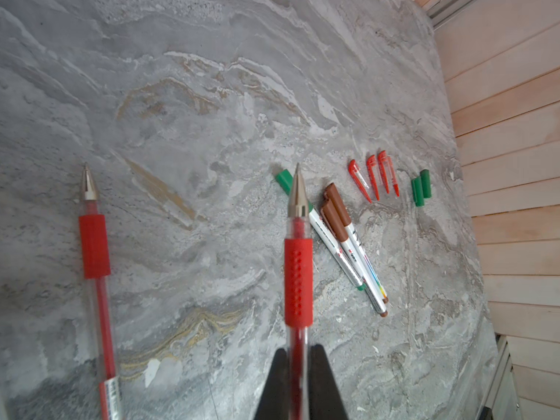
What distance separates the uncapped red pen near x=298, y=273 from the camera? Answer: 78 mm
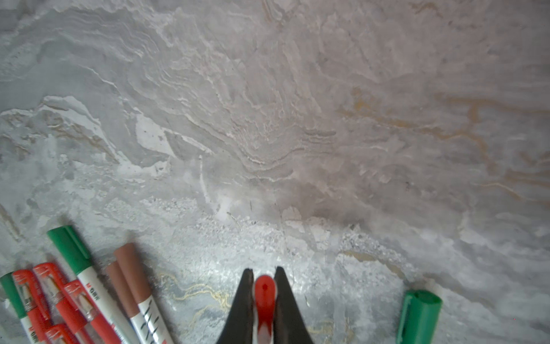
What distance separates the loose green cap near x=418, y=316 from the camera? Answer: 101 mm
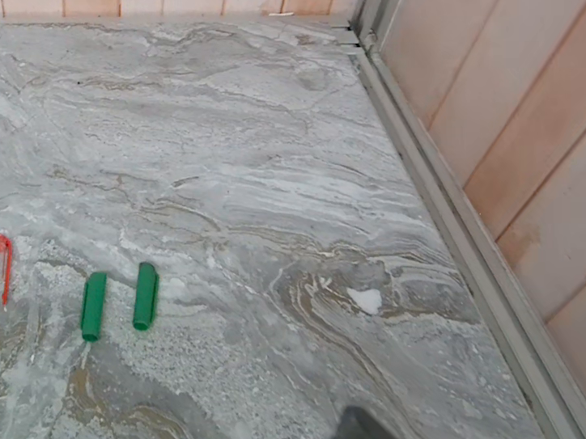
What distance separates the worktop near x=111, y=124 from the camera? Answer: 448 mm
